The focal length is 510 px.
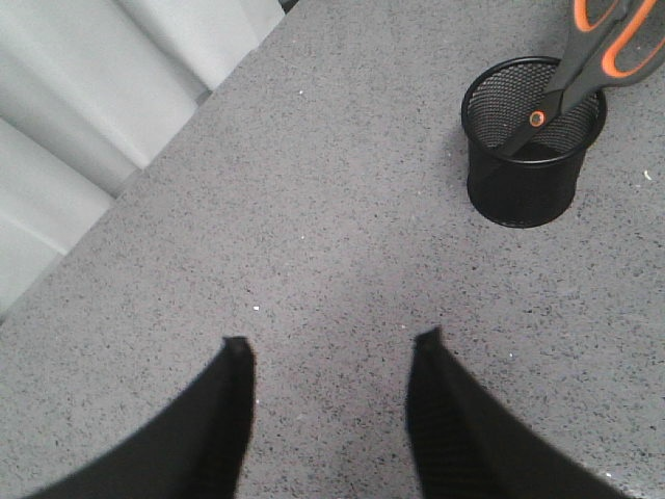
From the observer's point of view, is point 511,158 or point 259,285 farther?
point 259,285

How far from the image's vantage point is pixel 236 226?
1.506ft

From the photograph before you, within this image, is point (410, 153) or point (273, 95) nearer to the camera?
point (410, 153)

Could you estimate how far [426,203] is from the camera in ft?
1.40

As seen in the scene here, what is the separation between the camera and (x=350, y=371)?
377mm

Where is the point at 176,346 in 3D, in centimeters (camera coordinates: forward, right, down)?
(41.8, -12.8, 9.6)

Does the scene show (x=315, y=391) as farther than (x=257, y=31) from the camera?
No

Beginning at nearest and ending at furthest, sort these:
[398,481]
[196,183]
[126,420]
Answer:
[398,481]
[126,420]
[196,183]

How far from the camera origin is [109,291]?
1.499ft

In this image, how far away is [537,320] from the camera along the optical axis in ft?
1.19

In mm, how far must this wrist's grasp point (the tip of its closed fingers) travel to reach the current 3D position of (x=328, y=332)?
282

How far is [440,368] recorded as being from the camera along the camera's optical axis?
9.6 centimetres

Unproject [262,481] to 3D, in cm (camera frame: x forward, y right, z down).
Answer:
(35.6, -4.9, 17.4)

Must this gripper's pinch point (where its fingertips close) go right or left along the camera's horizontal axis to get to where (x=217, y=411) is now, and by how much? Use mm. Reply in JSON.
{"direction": "left", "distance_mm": 18}

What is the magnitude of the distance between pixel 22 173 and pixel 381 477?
0.35 metres

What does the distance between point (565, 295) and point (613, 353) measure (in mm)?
47

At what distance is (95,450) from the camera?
0.39 m

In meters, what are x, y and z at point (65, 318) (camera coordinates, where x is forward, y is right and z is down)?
(0.454, -0.235, 0.079)

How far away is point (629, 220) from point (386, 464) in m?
0.25

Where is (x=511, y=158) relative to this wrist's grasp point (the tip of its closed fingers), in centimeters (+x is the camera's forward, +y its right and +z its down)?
(19.9, 11.0, -7.6)

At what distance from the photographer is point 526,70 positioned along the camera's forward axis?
348mm

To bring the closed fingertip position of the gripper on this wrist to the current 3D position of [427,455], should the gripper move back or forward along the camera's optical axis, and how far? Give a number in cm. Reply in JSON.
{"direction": "back", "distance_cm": 2.0}

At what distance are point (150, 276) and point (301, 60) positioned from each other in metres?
0.27

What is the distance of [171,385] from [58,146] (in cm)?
22.7

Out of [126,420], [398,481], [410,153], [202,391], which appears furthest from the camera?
[410,153]

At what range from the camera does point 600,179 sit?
40.1 centimetres

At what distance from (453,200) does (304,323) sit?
0.516 ft
